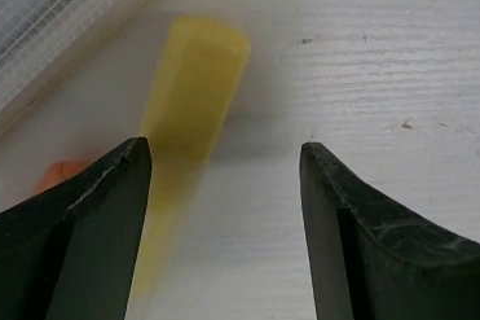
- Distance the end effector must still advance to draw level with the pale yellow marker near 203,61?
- 2.2 centimetres
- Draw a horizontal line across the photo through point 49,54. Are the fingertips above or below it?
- below
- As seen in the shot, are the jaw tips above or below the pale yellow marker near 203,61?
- below
